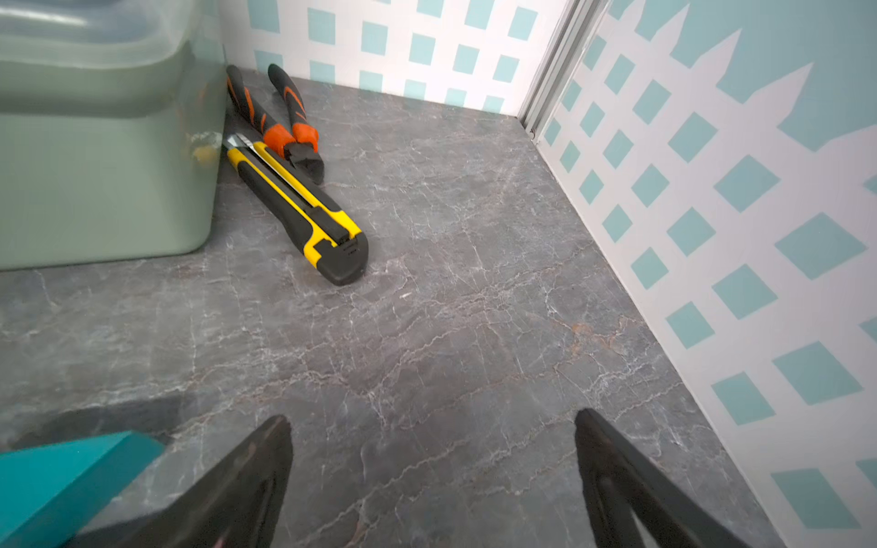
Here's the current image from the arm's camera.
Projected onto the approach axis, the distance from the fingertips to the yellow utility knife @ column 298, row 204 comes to 141 millimeters.
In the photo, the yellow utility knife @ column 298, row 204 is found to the left of the gripper.
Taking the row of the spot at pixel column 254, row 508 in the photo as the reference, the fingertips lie above it.
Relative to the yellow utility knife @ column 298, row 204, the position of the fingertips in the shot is lower.
